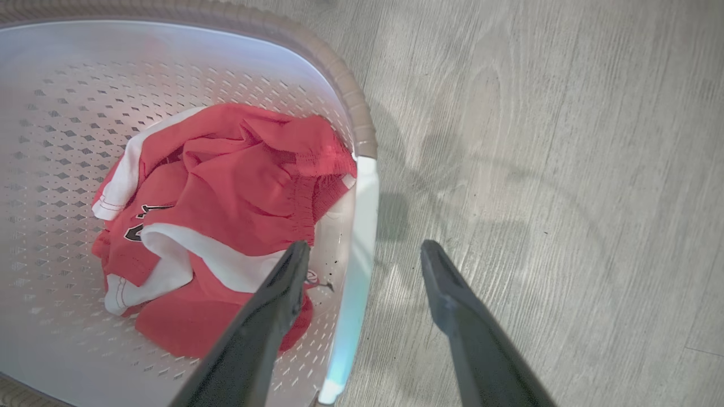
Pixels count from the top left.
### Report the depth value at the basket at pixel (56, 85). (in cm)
Around 18.8 cm

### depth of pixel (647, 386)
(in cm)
Around 24.8 cm

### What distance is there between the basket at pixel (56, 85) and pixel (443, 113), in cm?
Around 30.4 cm

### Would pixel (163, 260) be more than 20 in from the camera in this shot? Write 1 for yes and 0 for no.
0

